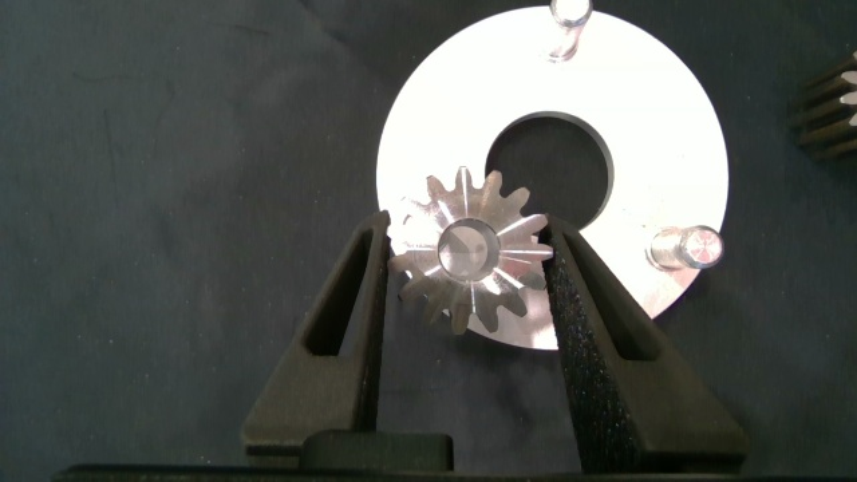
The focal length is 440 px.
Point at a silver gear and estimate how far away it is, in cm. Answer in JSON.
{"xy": [472, 256], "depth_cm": 10.8}
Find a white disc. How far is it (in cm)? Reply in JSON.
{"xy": [486, 85], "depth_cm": 17.9}
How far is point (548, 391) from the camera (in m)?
0.18
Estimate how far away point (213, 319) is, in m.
0.18
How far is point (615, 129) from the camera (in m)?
0.18
